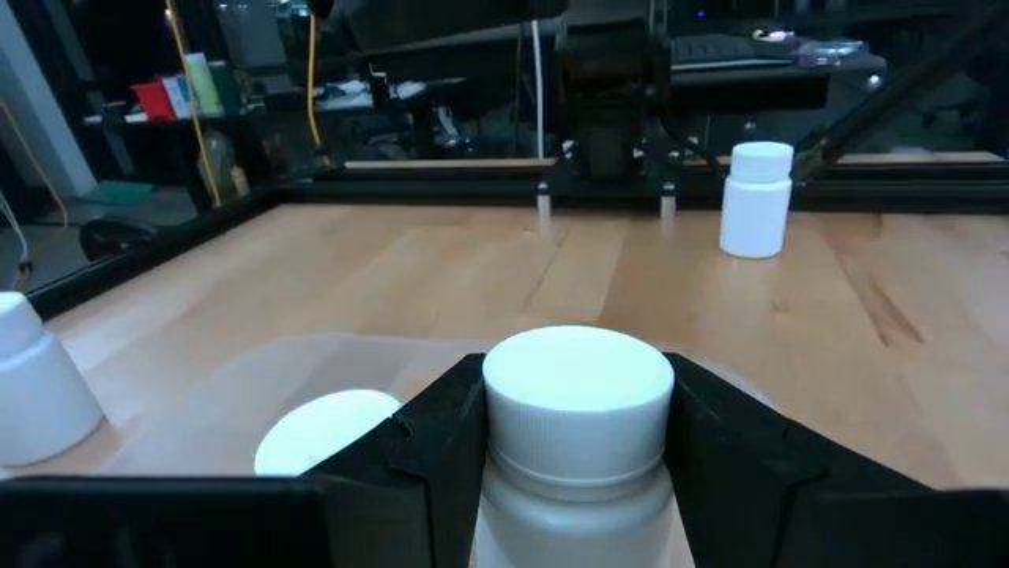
With axes x right, y down, z forward, give the vector in millimeters that goes from the camera to the bottle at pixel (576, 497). -> (12, 36, 87)
